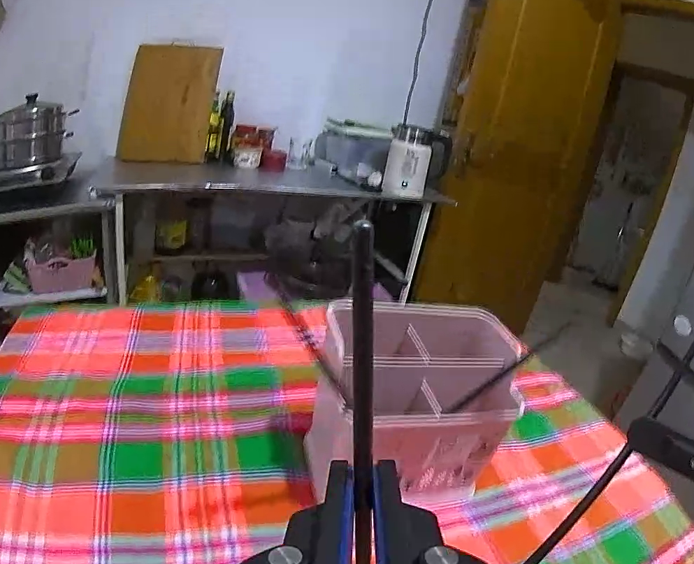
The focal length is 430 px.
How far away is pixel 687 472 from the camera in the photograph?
5.17 inches

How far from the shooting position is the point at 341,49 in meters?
1.547

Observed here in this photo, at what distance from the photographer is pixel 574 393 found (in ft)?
1.683

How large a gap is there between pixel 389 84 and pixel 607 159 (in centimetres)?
250.9

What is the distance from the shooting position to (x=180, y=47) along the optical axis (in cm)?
128.8

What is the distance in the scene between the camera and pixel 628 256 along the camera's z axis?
343.9cm

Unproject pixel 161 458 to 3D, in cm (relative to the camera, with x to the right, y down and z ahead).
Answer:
(-16.0, 14.2, 31.6)

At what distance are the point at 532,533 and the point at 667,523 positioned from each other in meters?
0.189

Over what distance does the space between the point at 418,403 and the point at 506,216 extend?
1.651 meters

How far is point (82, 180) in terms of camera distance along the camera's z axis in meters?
1.161

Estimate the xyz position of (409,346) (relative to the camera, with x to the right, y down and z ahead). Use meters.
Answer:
(0.051, 0.052, 0.344)

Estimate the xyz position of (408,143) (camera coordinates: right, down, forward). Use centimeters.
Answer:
(19.7, -46.5, 136.9)

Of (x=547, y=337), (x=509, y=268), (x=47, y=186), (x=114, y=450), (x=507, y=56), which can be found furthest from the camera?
(x=547, y=337)

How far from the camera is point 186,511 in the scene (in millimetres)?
275

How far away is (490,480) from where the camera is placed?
0.362 meters

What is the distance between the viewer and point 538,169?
5.729 feet

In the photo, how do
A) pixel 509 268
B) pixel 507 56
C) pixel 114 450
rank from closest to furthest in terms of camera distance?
1. pixel 114 450
2. pixel 507 56
3. pixel 509 268

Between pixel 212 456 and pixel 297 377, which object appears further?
pixel 297 377

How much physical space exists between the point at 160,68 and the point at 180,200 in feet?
1.671

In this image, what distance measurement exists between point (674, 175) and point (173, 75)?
116.33 inches

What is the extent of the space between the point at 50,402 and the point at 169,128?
128.1cm

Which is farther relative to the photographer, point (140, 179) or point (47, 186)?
point (140, 179)

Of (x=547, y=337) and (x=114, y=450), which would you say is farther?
(x=547, y=337)
